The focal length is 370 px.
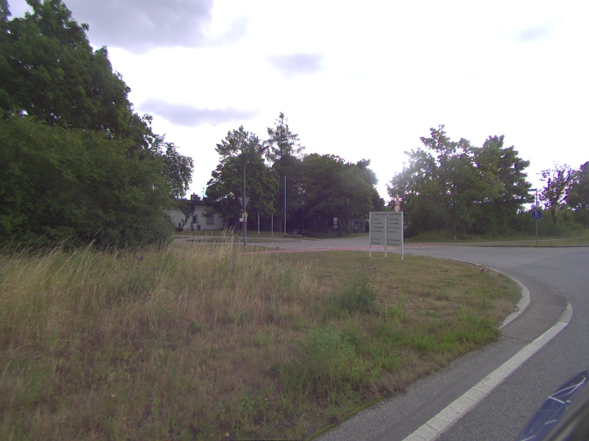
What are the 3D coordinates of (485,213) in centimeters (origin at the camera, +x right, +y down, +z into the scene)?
(1827, -65, 3661)

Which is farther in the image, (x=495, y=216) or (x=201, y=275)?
(x=495, y=216)

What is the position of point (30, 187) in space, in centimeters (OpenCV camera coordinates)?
(-739, -89, 966)

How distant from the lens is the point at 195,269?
7414 mm

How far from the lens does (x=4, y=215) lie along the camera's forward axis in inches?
386

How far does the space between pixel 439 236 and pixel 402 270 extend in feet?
84.8

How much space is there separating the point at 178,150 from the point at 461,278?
17136mm

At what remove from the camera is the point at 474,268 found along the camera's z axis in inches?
416

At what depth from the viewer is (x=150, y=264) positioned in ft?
22.8

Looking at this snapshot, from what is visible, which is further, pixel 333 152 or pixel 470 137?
pixel 333 152

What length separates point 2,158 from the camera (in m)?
9.47

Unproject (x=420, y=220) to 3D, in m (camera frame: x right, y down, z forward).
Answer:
(11.56, -0.04, 34.85)

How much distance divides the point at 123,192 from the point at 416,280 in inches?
337

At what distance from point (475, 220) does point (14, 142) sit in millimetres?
34596

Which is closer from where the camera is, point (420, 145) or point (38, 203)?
point (38, 203)

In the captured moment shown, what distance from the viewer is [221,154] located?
44.3 metres

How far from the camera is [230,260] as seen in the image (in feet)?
26.7

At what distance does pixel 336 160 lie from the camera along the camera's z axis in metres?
57.3

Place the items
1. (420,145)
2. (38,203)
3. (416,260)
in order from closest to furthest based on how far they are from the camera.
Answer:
(38,203) < (416,260) < (420,145)

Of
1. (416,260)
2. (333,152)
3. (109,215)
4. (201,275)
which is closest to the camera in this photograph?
(201,275)

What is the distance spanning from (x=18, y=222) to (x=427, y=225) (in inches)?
1316

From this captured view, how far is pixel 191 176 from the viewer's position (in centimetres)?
2233

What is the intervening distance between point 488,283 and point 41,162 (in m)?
11.4
